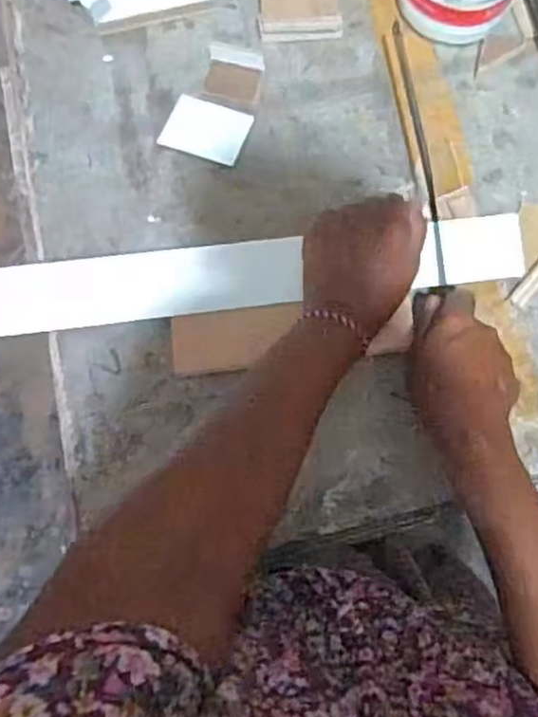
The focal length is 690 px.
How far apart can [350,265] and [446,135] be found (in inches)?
6.93

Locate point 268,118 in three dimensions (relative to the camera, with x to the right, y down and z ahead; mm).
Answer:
(1, -197, 550)

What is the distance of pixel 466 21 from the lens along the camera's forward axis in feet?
1.756

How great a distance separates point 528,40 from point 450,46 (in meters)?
0.068

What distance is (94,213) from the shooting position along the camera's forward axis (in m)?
0.553

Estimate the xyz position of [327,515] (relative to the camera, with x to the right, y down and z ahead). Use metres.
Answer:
(0.044, 0.108, 0.500)

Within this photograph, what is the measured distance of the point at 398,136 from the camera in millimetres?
550

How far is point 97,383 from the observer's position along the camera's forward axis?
1.745ft

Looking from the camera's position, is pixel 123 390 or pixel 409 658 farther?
pixel 123 390

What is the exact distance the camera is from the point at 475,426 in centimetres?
39.5

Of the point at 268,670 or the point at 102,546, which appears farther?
the point at 268,670

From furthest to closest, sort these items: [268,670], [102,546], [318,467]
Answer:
1. [318,467]
2. [268,670]
3. [102,546]

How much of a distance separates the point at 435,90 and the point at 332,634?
1.382ft

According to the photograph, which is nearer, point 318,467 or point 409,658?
point 409,658

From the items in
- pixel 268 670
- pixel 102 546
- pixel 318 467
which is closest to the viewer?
pixel 102 546

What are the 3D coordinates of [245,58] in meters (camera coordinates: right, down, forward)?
(-0.018, -0.245, 0.548)

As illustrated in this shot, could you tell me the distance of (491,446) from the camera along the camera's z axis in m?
0.391

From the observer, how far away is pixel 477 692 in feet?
1.044

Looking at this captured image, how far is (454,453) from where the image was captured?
398mm

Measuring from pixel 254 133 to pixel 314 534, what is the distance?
1.020 ft

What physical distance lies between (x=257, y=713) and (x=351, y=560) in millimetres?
207

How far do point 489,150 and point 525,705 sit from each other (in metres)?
0.402

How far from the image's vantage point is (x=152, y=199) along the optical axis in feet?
1.811
